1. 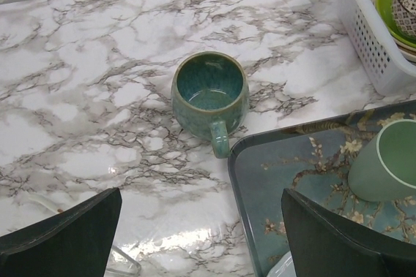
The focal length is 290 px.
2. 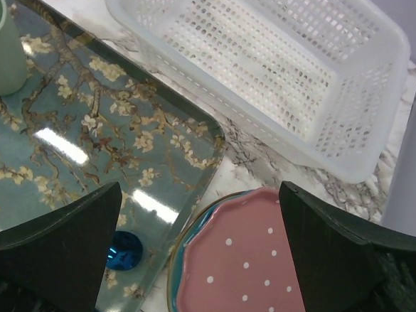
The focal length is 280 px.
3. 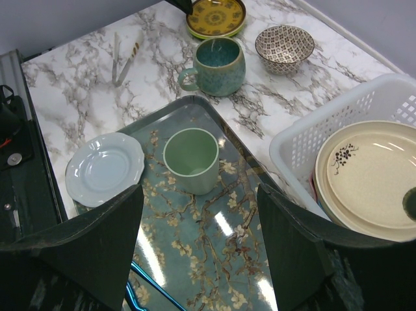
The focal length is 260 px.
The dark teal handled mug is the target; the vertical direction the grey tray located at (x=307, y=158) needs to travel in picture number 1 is up.
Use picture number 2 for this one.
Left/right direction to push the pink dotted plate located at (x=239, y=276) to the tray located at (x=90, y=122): left.
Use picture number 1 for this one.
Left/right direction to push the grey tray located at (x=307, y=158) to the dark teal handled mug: left.
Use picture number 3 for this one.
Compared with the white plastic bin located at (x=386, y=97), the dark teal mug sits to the left in the photo.
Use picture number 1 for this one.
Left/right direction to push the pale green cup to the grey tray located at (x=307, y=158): left.
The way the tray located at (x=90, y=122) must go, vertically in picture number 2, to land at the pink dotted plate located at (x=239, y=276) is down.
